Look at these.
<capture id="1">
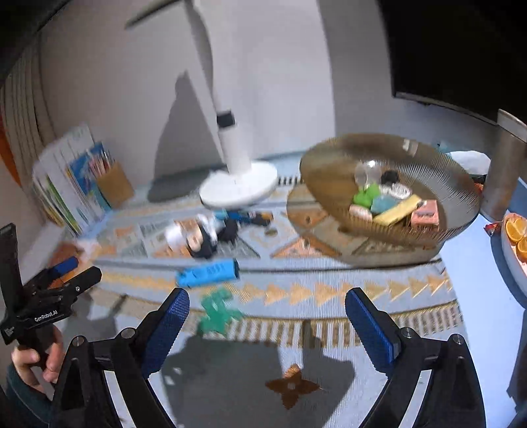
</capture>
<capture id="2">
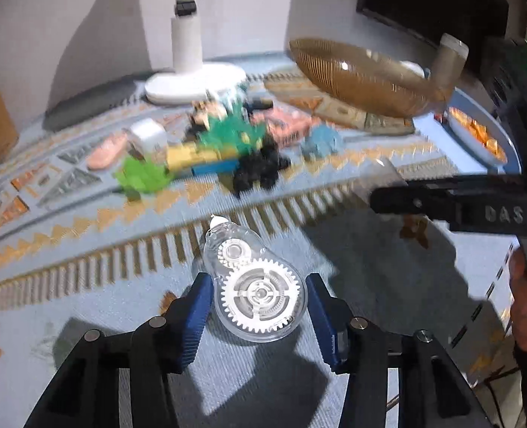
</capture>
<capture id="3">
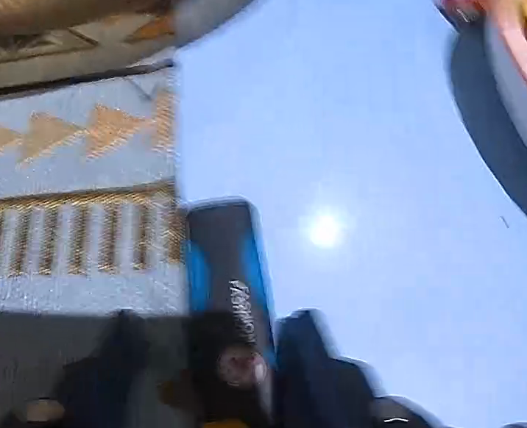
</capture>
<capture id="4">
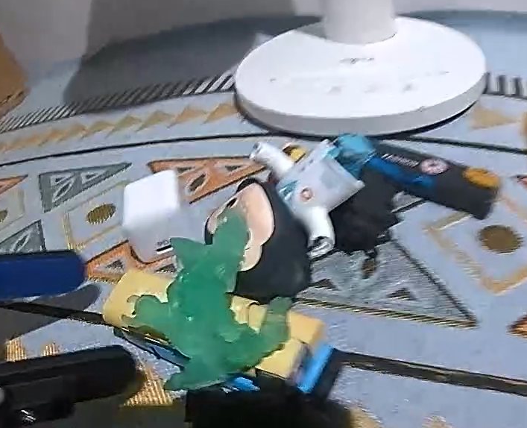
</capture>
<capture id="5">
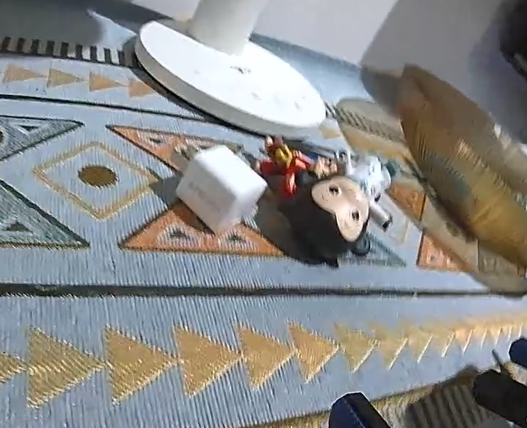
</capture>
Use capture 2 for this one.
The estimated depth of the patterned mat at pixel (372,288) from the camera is 14cm.
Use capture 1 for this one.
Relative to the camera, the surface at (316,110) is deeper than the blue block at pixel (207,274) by 12cm.
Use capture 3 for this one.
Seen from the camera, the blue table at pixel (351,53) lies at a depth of 19cm.
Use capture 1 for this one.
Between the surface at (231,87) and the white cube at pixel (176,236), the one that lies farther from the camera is the surface at (231,87).
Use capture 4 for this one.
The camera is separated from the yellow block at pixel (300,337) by 13cm.
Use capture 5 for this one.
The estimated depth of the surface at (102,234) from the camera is 17cm.
